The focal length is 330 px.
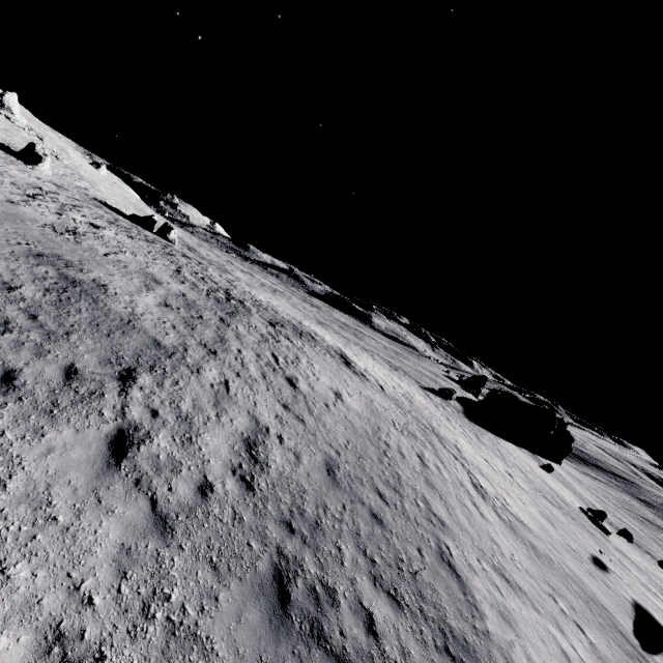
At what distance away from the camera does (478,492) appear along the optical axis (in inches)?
660

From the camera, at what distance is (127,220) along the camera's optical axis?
39281mm

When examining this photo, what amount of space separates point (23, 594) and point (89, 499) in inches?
57.7

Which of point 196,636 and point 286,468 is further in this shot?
point 286,468

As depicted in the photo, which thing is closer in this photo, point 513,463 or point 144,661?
point 144,661

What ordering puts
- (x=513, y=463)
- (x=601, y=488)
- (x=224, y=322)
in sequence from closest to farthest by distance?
(x=224, y=322) → (x=513, y=463) → (x=601, y=488)

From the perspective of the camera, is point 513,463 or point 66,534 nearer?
point 66,534

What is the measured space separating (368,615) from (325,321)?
54.0 metres

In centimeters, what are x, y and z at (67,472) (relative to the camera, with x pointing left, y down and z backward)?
(451, 242, -568)

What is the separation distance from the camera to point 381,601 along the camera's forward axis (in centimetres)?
707

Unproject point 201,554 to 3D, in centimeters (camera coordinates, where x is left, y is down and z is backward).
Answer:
(230, 396, -588)

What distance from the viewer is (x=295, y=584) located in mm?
6348

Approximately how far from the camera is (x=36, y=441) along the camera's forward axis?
579 cm

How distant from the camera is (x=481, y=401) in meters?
59.4

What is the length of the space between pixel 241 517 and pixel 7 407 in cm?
483

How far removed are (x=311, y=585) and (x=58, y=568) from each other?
4.25 meters

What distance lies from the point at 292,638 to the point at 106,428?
5.23m

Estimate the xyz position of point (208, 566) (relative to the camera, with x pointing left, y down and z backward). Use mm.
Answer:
(2142, 4095, -5785)

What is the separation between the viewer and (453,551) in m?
10.2

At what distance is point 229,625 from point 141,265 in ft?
57.1

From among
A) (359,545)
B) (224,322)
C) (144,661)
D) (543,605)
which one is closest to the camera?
(144,661)

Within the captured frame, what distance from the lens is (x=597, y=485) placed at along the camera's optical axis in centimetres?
6550

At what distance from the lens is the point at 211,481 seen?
731 cm
